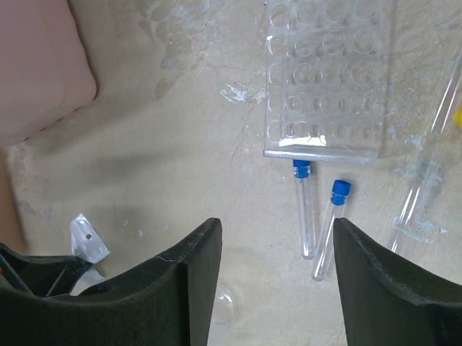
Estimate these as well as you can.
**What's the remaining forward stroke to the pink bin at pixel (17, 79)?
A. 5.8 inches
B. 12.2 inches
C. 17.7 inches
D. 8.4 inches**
A

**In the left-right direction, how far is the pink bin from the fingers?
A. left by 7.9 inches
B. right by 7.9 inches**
A

